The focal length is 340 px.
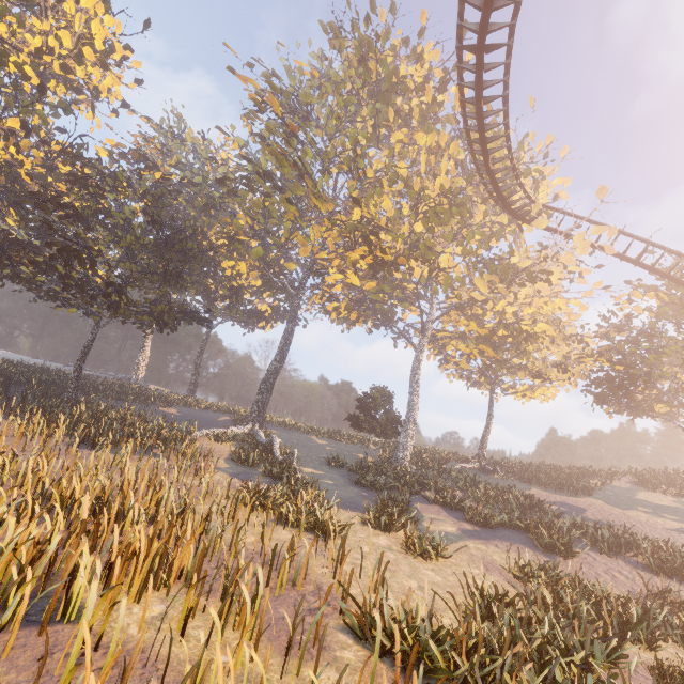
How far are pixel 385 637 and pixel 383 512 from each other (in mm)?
10142

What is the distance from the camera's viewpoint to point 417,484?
22.8 m

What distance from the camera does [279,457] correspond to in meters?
20.2

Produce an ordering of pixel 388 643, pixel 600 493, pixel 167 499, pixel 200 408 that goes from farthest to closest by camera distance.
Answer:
pixel 200 408
pixel 600 493
pixel 167 499
pixel 388 643

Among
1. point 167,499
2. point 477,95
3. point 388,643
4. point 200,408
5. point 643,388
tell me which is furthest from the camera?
point 200,408

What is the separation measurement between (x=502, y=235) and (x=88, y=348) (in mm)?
35374

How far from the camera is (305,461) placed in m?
25.8

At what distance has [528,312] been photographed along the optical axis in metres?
32.1

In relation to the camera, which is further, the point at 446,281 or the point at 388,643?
the point at 446,281

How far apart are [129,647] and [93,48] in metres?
43.5

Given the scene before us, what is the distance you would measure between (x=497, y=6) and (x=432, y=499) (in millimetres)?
23859

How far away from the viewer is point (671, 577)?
14469 mm

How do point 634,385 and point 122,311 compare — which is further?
point 634,385

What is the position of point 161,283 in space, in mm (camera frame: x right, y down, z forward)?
(-14308, -4628, 27172)

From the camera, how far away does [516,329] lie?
101 ft

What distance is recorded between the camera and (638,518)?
2408 centimetres

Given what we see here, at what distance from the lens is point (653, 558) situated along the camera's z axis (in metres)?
15.0

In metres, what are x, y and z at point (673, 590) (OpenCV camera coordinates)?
(12.61, 9.44, 12.99)

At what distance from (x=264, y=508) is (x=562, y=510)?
2172 centimetres

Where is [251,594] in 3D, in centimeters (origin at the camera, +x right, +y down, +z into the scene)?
(-192, 538, 728)

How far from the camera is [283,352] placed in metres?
32.0

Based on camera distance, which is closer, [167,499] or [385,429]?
[167,499]

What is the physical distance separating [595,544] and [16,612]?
71.9 ft
